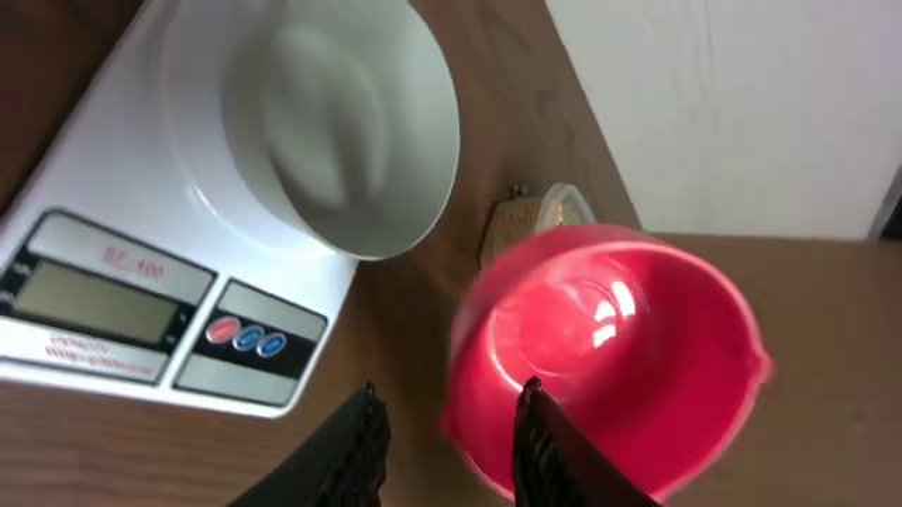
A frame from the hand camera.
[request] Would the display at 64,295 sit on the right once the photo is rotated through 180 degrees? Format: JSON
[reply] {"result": "yes"}
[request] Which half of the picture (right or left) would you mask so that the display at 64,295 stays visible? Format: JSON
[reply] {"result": "right"}
